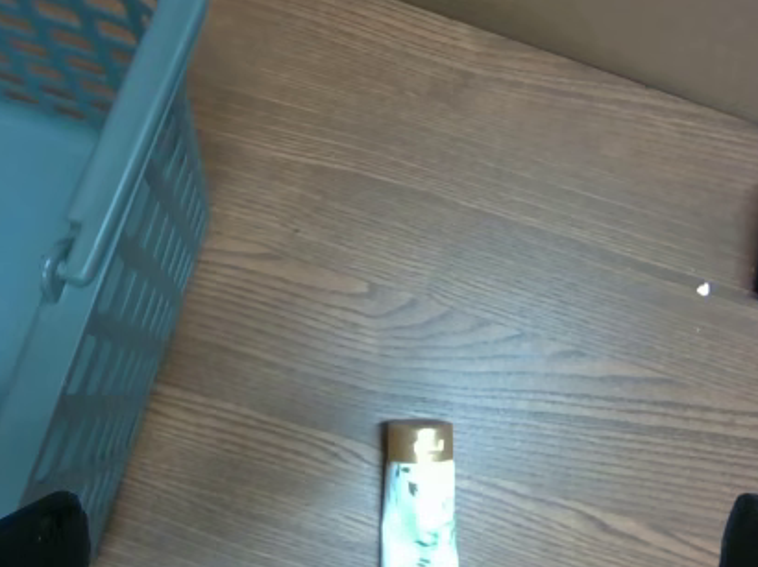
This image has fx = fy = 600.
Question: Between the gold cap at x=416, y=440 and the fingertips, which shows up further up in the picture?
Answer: the gold cap at x=416, y=440

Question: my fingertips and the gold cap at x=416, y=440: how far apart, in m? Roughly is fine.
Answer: ~0.34 meters

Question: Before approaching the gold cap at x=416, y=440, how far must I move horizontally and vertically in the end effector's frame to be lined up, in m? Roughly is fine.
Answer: 0.01 meters to the right, 0.20 meters down

